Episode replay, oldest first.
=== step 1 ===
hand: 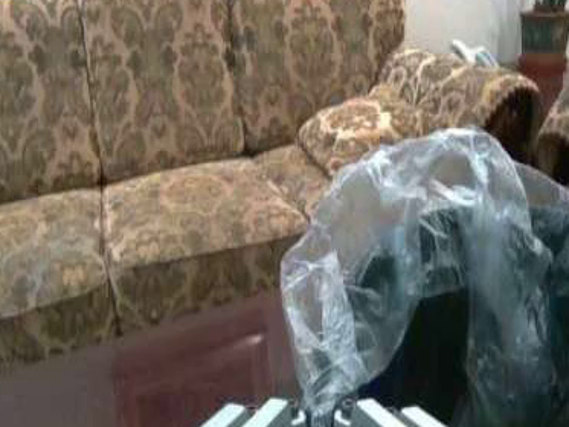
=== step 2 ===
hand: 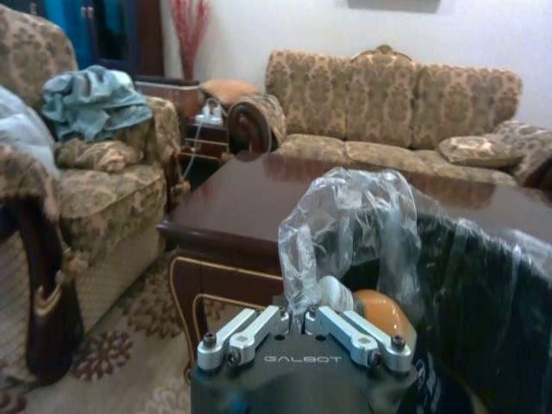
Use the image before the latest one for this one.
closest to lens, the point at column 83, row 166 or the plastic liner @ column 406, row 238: plastic liner @ column 406, row 238
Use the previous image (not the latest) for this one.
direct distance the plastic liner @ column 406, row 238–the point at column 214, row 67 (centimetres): 170
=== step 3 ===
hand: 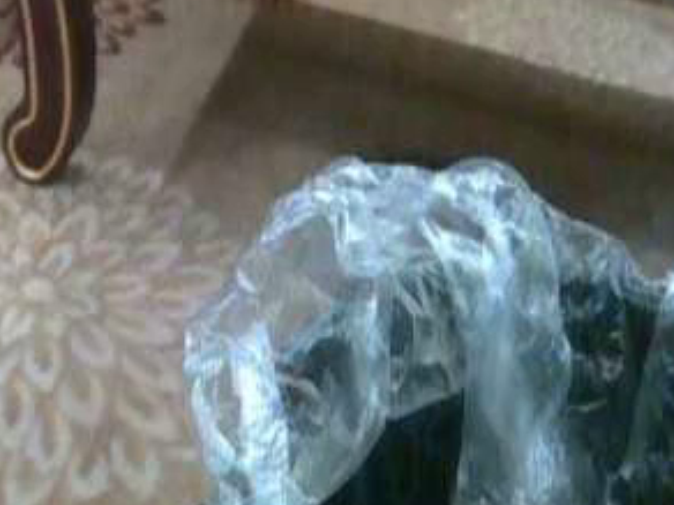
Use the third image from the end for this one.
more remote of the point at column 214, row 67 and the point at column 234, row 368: point at column 214, row 67
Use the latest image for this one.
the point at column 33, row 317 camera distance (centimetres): 67
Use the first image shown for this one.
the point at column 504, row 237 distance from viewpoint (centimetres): 24
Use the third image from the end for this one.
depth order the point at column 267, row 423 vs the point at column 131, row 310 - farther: point at column 131, row 310
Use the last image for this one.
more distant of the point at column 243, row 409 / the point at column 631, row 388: point at column 631, row 388
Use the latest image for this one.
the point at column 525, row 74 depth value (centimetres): 127
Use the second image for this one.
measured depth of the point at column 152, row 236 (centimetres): 148
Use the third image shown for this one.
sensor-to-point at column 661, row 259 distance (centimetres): 97
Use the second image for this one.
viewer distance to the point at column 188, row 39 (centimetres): 259
